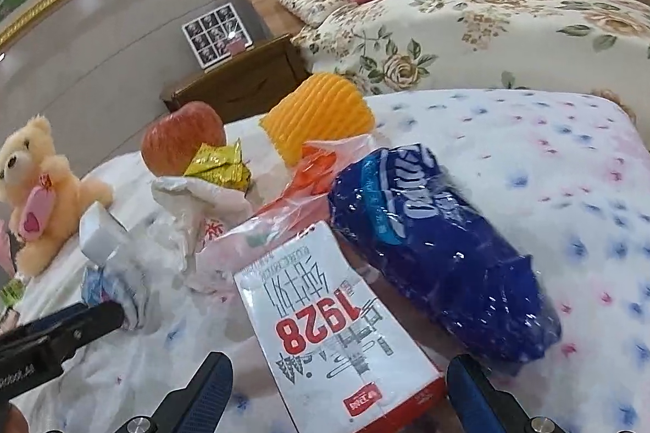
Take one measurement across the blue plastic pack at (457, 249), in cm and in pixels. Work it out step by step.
Actual size ~ 4.0 cm
Edges: (407, 298), (488, 220)
Apparent size = sqrt((488 - 407)**2 + (298 - 220)**2) = 112 px
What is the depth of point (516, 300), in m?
0.091
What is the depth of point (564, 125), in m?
0.193
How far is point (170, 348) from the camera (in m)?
0.175
